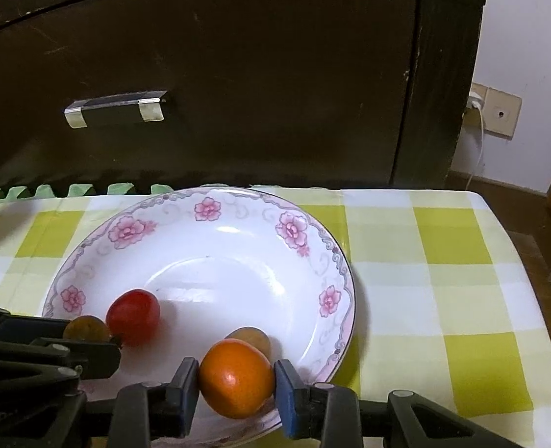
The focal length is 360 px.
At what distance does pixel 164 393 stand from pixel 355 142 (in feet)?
0.79

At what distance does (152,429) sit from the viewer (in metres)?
0.09

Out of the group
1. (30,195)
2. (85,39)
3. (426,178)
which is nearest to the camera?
(85,39)

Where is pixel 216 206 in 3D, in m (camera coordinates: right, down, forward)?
(-0.042, -0.013, 0.260)

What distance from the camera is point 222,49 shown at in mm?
245

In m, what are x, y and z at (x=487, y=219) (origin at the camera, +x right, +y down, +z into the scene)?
(0.179, -0.010, 0.272)

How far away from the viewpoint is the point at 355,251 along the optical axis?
0.843 ft

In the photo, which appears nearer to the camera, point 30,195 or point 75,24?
point 75,24

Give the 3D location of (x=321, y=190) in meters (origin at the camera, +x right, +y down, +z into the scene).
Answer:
(0.038, -0.028, 0.301)

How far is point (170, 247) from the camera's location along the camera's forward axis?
0.25 meters

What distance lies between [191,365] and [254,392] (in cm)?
2.5

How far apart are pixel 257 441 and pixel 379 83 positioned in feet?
0.81

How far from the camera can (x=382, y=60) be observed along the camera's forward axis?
0.24m

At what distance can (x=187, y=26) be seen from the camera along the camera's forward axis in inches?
9.19

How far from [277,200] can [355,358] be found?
115mm

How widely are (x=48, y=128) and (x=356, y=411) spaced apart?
346 millimetres

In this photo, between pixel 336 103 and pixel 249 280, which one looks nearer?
pixel 249 280

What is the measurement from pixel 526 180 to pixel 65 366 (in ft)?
2.89

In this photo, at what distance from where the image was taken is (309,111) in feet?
0.89

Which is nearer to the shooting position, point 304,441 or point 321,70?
point 304,441

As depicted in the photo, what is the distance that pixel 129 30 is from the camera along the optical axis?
0.772 ft

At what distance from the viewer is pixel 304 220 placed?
235 mm

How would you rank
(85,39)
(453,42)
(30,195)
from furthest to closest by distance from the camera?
(30,195) > (85,39) > (453,42)
